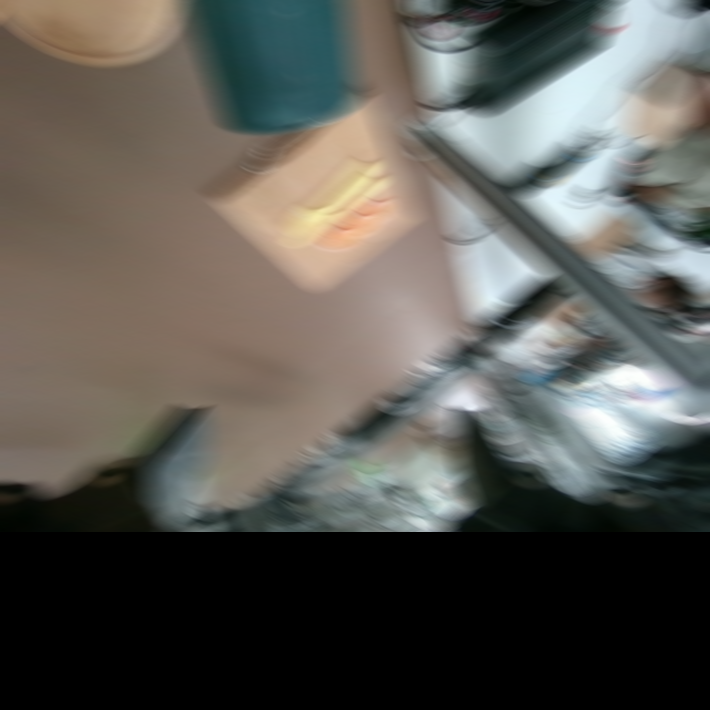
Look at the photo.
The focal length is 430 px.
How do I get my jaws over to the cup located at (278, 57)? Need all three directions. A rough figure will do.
left: 2 cm / up: 15 cm / forward: 4 cm

